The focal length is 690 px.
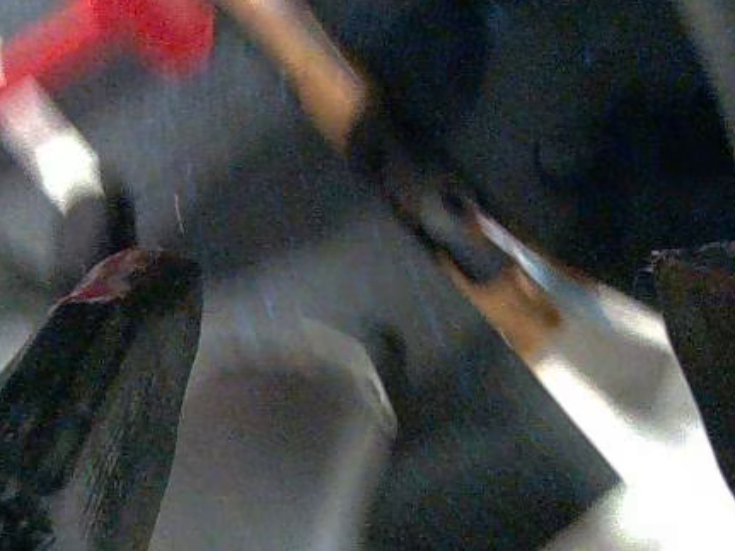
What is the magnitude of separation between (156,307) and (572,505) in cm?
60.6

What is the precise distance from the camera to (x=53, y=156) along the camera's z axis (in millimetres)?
652

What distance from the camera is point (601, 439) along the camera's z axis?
68.1cm

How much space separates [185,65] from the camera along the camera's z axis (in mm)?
649

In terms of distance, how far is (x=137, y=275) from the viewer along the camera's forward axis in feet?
0.27

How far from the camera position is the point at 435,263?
63.7 centimetres

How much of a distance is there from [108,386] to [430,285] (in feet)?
1.87

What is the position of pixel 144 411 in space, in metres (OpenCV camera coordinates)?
(-0.024, 0.015, 0.075)

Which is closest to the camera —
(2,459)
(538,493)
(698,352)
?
(2,459)

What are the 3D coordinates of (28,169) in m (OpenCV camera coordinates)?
(-0.329, -0.102, 0.651)

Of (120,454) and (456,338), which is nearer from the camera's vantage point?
(120,454)

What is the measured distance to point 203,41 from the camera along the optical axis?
647 millimetres

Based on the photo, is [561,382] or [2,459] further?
[561,382]

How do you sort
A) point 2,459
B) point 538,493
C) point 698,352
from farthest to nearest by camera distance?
point 538,493, point 698,352, point 2,459

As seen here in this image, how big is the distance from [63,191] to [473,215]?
15.29 inches

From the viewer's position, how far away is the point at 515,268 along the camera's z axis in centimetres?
68.2

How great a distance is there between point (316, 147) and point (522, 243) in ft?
0.74

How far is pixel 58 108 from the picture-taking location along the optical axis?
0.65 m

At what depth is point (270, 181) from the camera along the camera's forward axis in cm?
64.1

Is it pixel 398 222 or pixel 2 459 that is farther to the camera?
pixel 398 222

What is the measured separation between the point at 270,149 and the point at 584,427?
1.314 ft

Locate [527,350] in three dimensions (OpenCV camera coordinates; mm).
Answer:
(155, 72, 683)

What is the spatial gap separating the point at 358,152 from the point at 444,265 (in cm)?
13.4
